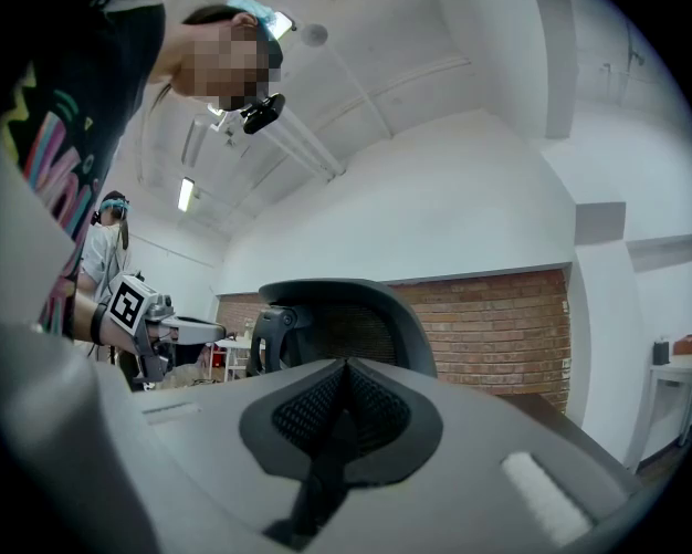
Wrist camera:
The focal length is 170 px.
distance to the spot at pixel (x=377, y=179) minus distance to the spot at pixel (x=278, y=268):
-0.59 m
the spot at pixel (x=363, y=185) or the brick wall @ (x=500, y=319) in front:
The brick wall @ (x=500, y=319)
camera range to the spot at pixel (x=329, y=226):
1.63 m
